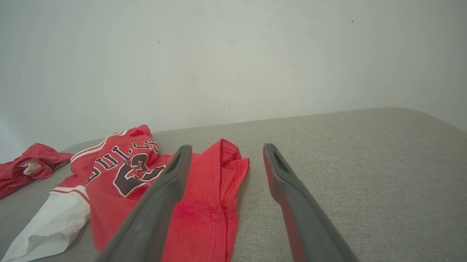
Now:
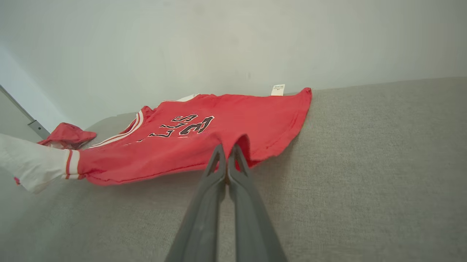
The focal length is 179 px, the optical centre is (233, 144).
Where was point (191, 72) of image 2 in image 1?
[176, 100]
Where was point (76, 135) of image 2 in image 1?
[54, 156]
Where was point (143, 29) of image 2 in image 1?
[131, 60]
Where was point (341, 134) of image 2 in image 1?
[314, 143]
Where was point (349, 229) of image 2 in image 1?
[334, 202]
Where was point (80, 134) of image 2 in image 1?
[58, 155]
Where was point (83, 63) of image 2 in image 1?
[57, 87]
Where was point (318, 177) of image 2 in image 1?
[305, 171]
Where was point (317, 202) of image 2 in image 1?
[308, 188]
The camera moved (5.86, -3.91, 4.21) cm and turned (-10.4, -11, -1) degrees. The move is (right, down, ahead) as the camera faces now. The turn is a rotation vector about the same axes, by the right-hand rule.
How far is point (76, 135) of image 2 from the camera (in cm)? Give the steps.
Same point in image 1: (54, 156)
Lens distortion: too large to triangulate
Estimated depth ~ 45.6 cm
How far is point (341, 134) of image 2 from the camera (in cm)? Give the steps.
Same point in image 1: (314, 143)
Lens distortion: small
Without the rotation = (314, 143) rotated by (10.4, 11, 1) degrees = (362, 110)
Shift in y = 110 - 134 = -24 px
Pixels from centre = 110 - 144 = -34 px
Depth = (focal length * move down - pixels from centre * move ahead) / shift = (179 * (-3.91) - (-34) * 4.21) / (-24) = (-699.89 - (-143.14)) / (-24) = -556.75 / (-24) = 23.2 cm
